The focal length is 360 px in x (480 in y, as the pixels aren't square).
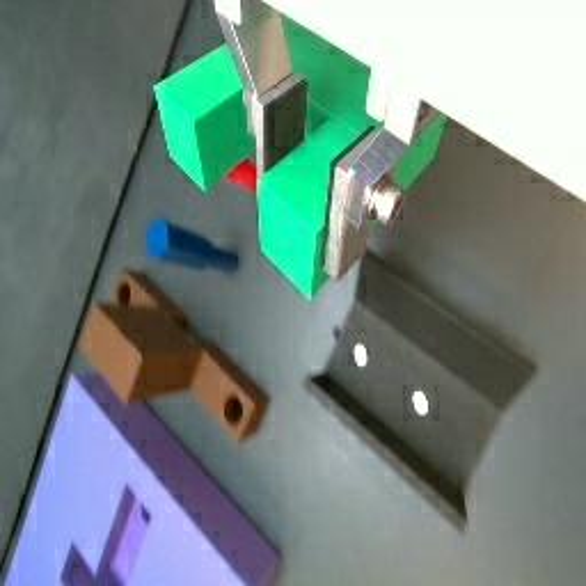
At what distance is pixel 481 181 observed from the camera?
0.865 feet

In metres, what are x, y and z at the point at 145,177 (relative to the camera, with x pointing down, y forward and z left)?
(-0.098, 0.393, 0.155)

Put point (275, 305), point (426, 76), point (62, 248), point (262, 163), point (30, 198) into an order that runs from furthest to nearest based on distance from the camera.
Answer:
point (62, 248)
point (30, 198)
point (275, 305)
point (262, 163)
point (426, 76)

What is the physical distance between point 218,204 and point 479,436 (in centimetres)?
26.8

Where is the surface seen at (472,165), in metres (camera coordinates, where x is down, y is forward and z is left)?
(-0.073, 0.267, -0.140)

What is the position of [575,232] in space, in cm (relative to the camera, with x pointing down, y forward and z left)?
(-3.2, 24.0, -19.6)

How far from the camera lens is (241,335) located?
0.336 metres

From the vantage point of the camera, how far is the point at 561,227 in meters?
0.243

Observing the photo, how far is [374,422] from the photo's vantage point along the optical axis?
0.262m

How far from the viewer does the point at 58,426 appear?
34.8 cm

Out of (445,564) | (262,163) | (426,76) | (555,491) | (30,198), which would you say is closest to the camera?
(426,76)

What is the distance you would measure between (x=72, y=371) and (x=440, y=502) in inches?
15.89

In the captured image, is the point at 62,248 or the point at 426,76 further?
the point at 62,248

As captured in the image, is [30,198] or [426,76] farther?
[30,198]

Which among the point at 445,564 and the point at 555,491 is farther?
the point at 445,564

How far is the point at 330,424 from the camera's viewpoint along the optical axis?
0.299 meters

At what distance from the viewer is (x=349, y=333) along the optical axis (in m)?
0.290

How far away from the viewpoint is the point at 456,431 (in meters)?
0.256

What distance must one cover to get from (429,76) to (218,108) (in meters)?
0.123

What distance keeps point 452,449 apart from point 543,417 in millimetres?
61

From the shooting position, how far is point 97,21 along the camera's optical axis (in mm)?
350

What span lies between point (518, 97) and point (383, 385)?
0.763 feet

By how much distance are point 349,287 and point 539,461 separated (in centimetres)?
16.0
